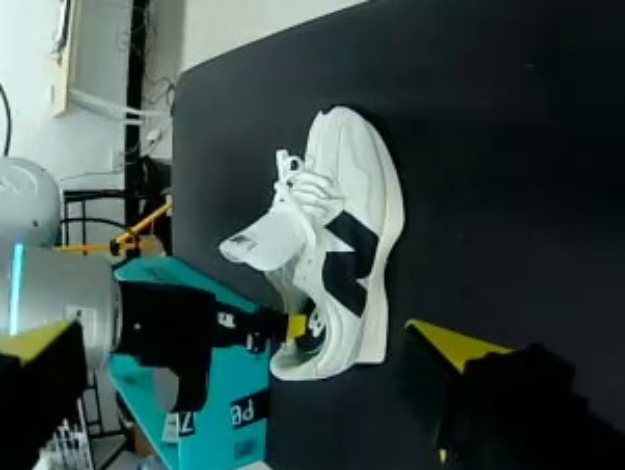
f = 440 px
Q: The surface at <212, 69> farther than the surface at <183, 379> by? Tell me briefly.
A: Approximately 40.8 cm.
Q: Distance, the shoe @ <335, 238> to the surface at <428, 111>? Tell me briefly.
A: About 15.5 cm apart.
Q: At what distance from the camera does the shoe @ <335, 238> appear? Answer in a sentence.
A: Its depth is about 42.9 cm.
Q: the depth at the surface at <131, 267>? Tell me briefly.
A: About 81.4 cm.
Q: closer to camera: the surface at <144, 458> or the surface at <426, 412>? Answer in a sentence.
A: It looks like the surface at <426, 412> is nearer.
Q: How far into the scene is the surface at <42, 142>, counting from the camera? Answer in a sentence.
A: I'd estimate 276.8 cm.
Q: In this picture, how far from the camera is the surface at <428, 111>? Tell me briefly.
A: Estimated at 41.0 cm.
